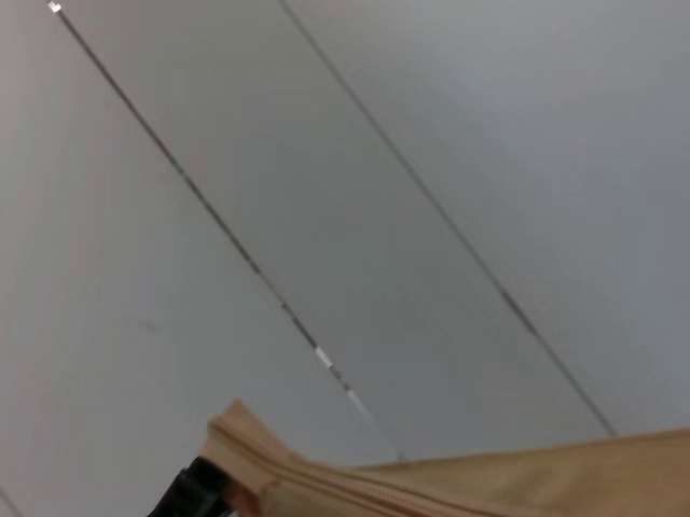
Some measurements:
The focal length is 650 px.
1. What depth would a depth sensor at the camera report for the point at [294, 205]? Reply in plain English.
Looking through the camera, the point at [294, 205] is about 77.0cm away.
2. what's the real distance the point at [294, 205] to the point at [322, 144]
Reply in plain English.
The direct distance between the point at [294, 205] and the point at [322, 144] works out to 8.4cm.
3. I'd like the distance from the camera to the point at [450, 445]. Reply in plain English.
The point at [450, 445] sits 79.2cm from the camera.
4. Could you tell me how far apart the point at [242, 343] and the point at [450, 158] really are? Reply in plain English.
The estimated distance from the point at [450, 158] to the point at [242, 343] is 39.6cm.
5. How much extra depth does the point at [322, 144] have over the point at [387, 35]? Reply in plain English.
How much farther the point at [322, 144] is than the point at [387, 35] from the camera: 12.2cm.
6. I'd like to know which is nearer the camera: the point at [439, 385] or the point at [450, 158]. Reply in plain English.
In the depth comparison of the point at [439, 385] and the point at [450, 158], the closer one is the point at [450, 158].
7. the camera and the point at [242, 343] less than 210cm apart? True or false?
true
